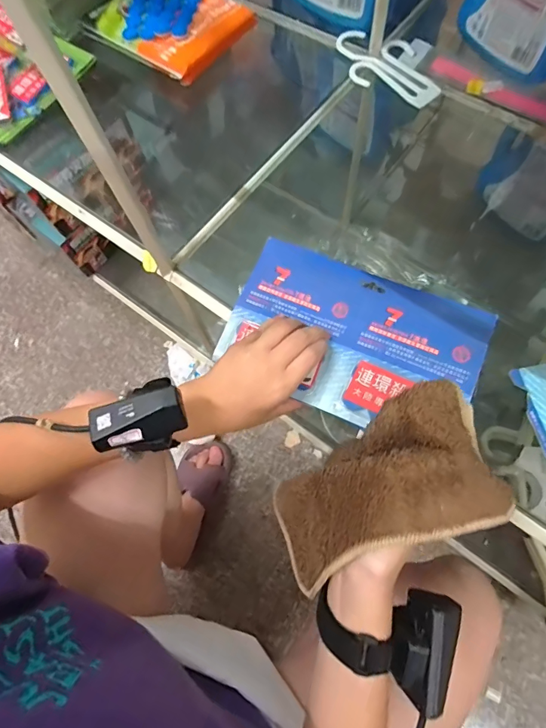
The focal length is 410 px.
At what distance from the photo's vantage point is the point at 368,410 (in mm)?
363

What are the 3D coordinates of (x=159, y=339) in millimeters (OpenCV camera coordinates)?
(-254, -55, 911)

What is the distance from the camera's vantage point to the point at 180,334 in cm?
87.8

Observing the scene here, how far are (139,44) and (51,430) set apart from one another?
0.506m

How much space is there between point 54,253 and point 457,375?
1005 mm

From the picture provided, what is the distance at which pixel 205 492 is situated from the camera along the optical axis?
2.505 ft

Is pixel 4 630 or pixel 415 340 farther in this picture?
pixel 415 340

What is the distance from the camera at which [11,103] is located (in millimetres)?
512

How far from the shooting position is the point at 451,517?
252 mm

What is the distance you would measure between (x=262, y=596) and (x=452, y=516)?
1.874 ft

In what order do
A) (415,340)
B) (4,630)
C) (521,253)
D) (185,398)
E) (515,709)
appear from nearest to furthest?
(4,630)
(185,398)
(415,340)
(515,709)
(521,253)

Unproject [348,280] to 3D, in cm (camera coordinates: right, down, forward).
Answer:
(7.7, -8.5, 41.5)

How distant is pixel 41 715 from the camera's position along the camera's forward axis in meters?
0.188

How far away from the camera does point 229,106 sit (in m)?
0.989

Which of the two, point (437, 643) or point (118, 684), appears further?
point (437, 643)

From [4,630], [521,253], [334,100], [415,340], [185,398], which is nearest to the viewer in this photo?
[4,630]

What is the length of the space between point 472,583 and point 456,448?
31.3 cm

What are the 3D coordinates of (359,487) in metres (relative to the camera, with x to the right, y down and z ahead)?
(0.063, 0.090, 0.296)

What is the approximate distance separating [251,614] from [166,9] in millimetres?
924

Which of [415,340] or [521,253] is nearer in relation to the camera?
[415,340]

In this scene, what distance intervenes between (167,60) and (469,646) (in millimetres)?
788

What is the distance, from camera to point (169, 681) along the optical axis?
279 mm

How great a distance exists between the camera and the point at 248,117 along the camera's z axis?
1.003 meters
